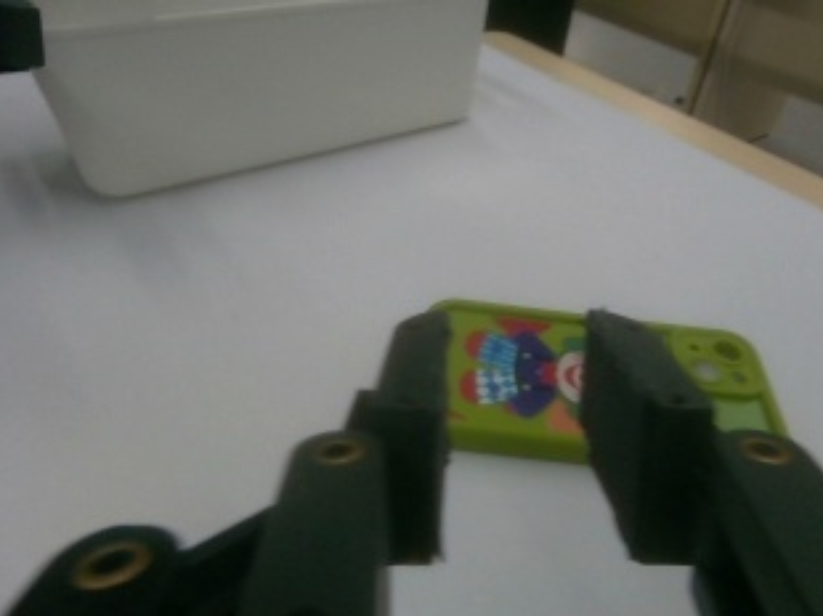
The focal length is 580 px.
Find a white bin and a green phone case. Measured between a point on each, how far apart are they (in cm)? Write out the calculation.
White bin: pixel (200, 88), depth ≈ 31.2 cm
Green phone case: pixel (516, 343), depth ≈ 25.3 cm
Difference across the image ≈ 21.4 cm
Depth difference = 31.2 - 25.3 = 5.9 cm
Straight-line distance = sqrt(difference across the image^2 + depth difference^2) = sqrt(21.4^2 + 5.9^2) = 22.2 cm
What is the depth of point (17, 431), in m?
0.215
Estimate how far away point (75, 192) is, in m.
0.335
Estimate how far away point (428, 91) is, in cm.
39.5
